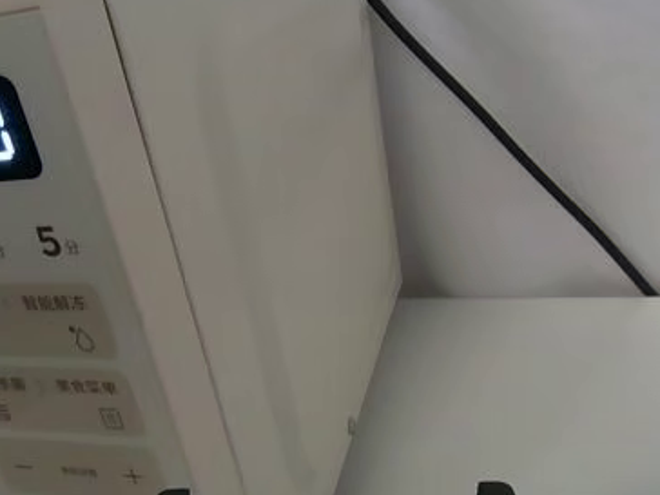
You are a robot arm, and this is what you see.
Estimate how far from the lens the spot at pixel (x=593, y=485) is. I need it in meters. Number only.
0.323
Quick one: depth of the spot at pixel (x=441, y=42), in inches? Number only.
16.3
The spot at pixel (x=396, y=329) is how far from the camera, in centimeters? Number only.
46.9
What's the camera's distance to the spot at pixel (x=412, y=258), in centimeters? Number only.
49.4
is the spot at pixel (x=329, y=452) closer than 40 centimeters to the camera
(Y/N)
Y
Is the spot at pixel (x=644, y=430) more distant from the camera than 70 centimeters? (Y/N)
N
